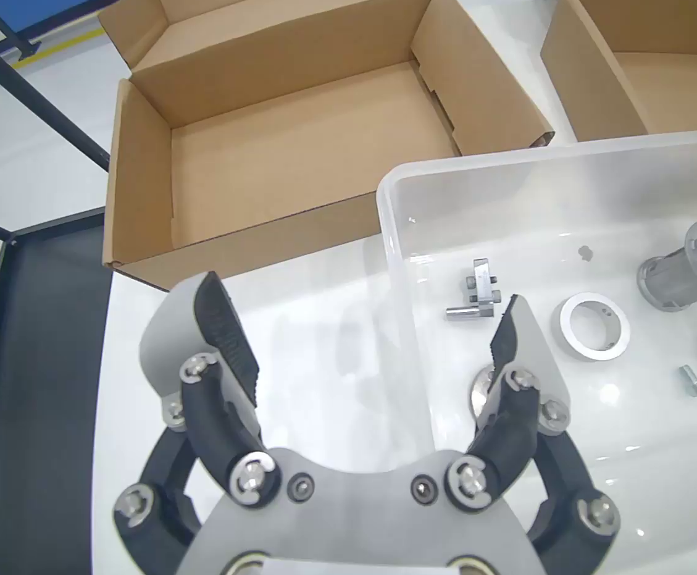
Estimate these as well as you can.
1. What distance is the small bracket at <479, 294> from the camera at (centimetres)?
I'd estimate 21.8 centimeters.
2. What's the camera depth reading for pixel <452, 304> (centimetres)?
Roughly 23.4 centimeters from the viewpoint.
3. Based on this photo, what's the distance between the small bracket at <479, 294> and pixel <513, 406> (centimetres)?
About 15.4 centimeters apart.
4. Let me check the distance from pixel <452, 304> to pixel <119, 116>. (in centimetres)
I get 33.3 centimeters.
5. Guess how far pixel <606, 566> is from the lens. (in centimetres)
It's about 16.9 centimeters away.
